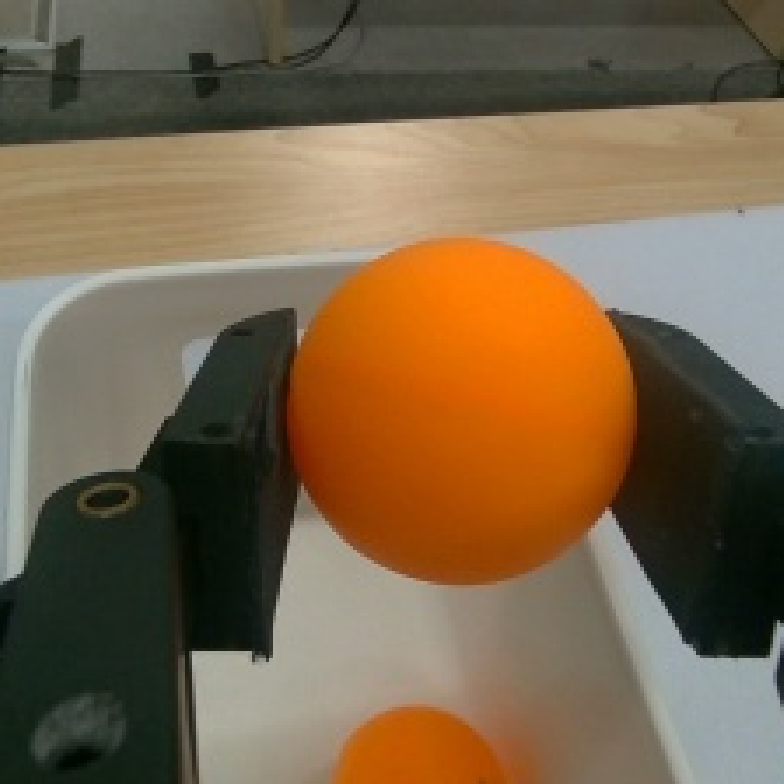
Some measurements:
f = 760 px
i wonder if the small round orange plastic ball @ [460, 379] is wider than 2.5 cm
Yes.
